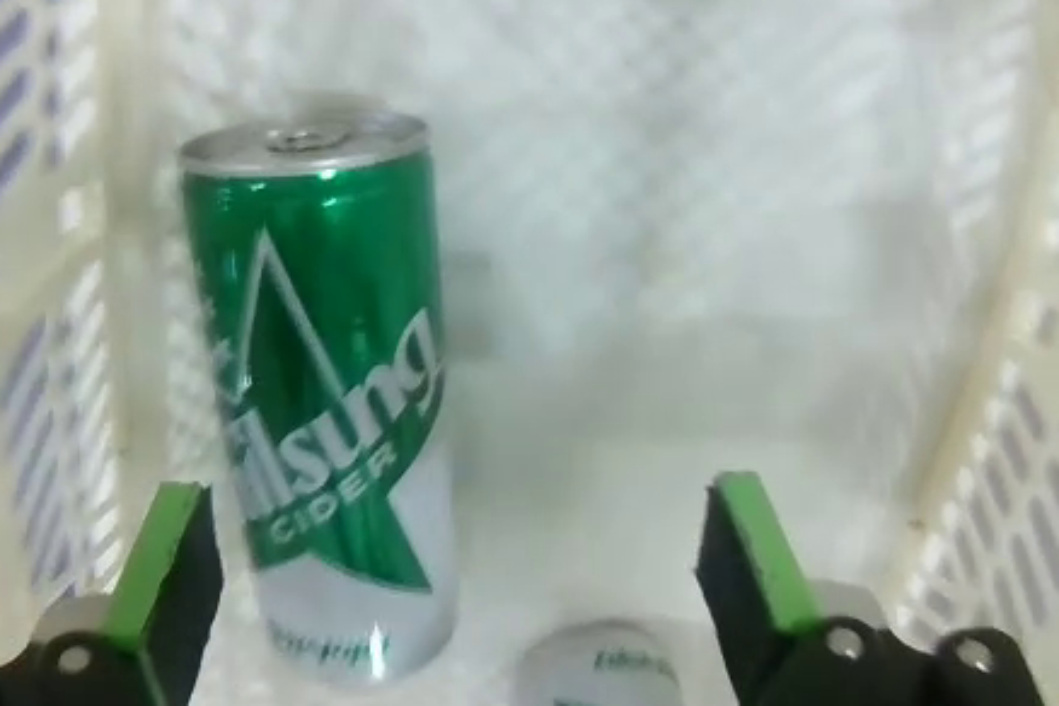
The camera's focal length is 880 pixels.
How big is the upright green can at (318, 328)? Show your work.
True size ≈ 13.7 cm
Edges: (300, 104), (347, 683)
Size in the image = √((347 − 300)² + (683 − 104)²) = 581 px
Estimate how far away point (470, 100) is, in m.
0.195
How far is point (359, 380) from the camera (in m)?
0.167
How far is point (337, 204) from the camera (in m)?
0.155
